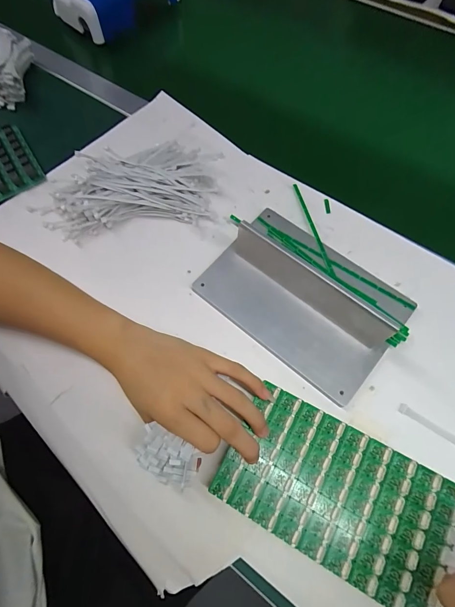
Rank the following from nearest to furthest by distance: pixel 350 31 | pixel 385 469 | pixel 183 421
pixel 183 421
pixel 385 469
pixel 350 31

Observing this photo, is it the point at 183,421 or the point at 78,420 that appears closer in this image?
the point at 183,421

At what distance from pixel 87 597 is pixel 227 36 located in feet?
3.016

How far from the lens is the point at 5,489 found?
33.7 centimetres

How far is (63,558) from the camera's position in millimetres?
336

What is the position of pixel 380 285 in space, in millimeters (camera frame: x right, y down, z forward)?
(162, -17, 357)

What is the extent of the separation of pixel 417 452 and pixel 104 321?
0.319 meters

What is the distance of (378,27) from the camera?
628 millimetres

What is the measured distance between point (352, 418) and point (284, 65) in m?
0.771

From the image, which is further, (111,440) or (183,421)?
(111,440)

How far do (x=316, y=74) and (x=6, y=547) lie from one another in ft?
3.210

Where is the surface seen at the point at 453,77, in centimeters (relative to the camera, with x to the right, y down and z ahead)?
(41.0, -41.1, 64.0)

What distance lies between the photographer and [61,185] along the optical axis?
390 mm

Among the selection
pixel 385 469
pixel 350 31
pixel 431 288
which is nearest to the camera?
pixel 385 469

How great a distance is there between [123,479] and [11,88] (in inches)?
21.25

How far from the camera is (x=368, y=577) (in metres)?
0.252

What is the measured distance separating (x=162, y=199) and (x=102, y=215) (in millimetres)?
74

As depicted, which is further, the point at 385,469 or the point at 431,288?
the point at 431,288

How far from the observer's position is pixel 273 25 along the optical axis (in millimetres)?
677

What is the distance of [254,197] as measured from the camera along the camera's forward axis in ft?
1.334

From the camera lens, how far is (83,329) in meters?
0.293

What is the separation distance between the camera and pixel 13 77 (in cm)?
44.3

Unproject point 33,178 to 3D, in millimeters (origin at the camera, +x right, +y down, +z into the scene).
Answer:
(-258, -163, 411)
